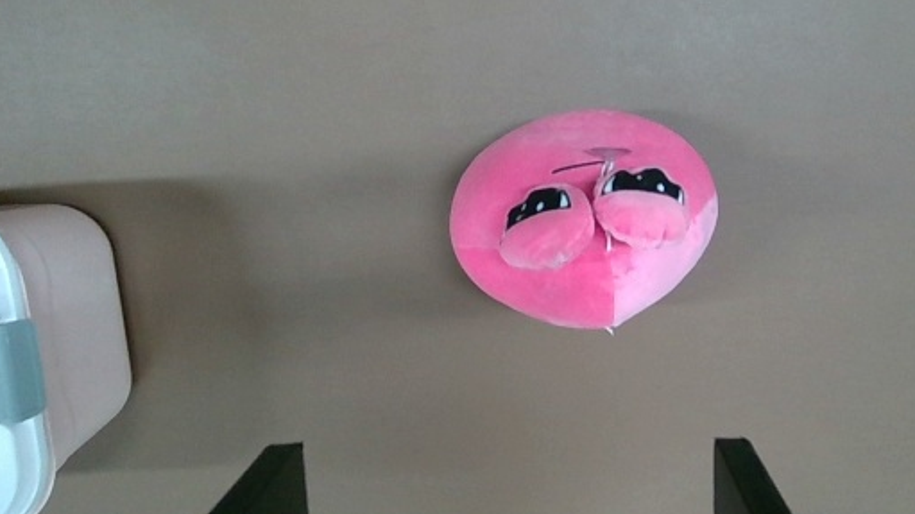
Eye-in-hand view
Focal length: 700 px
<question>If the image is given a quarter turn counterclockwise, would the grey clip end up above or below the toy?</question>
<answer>Below</answer>
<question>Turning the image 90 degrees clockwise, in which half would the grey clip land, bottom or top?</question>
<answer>Top</answer>
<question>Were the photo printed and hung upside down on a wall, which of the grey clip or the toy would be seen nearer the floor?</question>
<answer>The toy</answer>
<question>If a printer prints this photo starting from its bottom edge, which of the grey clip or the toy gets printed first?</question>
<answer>The grey clip</answer>
